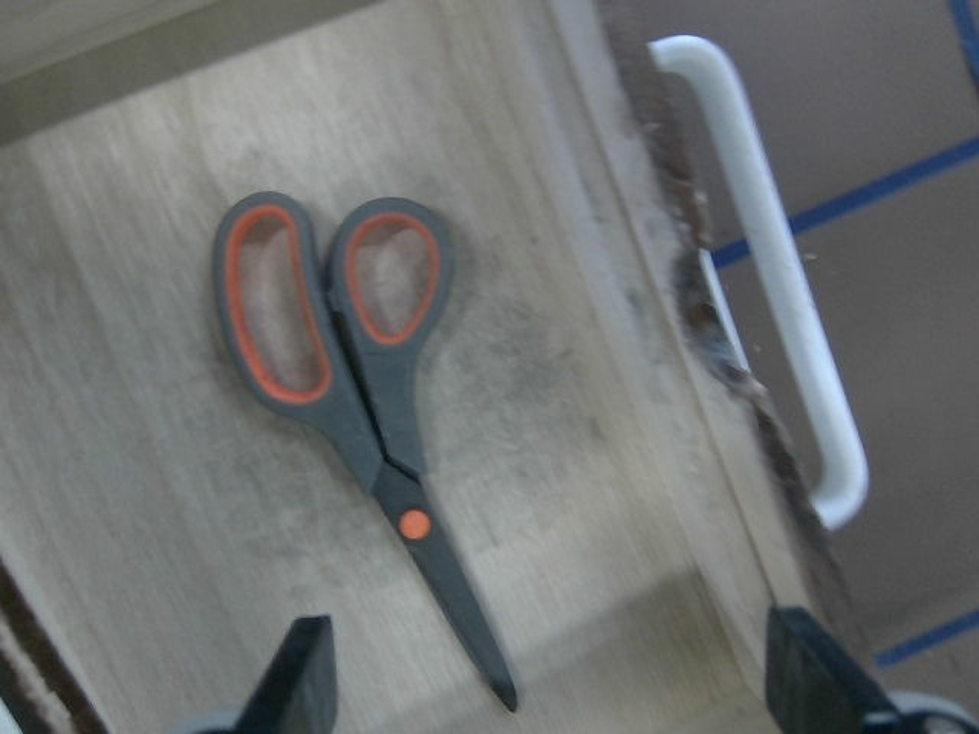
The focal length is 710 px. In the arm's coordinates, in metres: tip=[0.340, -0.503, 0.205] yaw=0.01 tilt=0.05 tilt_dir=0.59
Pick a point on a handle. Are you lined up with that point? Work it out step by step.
Handle: pixel (692, 57)
Spot straight below the gripper: (516, 510)
Error right in the image ~ 0.054 m
Error up in the image ~ 0.146 m
Image right, in the arm's axes = (cos(yaw), sin(yaw)) = (cos(0.01), sin(0.01)) = (1.000, 0.010)
Image up, in the arm's axes = (-sin(yaw), cos(yaw)) = (-0.010, 1.000)
Move = error right * image right + error up * image up = 0.054 * (1.000, 0.010) + 0.146 * (-0.010, 1.000) = (0.053, 0.147) m
New position = tip + move = (0.340, -0.503) + (0.053, 0.147) = (0.393, -0.356) m
Distance to move = sqrt(0.053**2 + 0.147**2) = 0.156 m
Lined up (within 0.02 m)? 0.156 >= 0.02, so no
